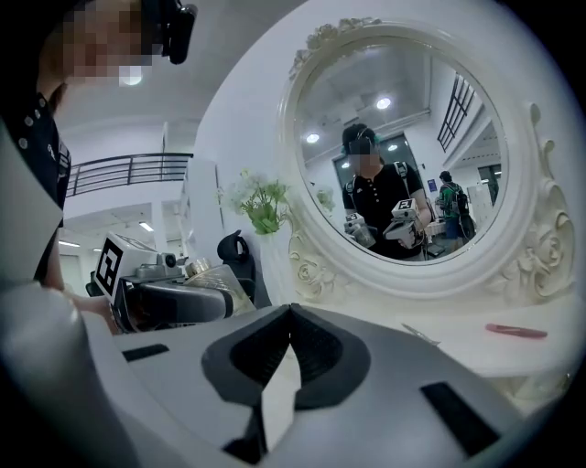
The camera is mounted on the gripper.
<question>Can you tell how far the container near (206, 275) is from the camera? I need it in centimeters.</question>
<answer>11.9 cm</answer>
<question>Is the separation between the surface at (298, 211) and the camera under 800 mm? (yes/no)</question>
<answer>Yes</answer>
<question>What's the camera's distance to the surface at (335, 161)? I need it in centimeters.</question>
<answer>30.1 cm</answer>
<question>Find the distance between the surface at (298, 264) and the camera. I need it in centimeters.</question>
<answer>35.9 cm</answer>
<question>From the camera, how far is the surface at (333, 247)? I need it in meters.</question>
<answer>0.278 m</answer>
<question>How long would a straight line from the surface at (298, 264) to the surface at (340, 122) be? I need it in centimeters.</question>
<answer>37.4 cm</answer>
